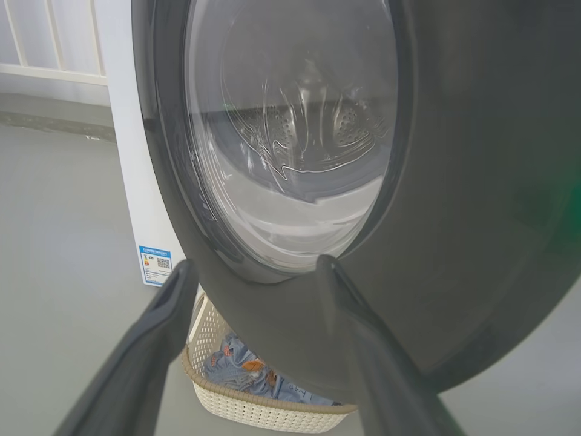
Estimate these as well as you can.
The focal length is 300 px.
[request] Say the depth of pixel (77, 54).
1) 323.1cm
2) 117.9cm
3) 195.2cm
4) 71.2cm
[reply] 2
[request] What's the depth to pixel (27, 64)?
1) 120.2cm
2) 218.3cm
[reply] 1
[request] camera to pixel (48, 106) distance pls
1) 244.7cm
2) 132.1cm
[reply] 2
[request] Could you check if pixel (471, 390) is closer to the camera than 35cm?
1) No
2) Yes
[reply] 1
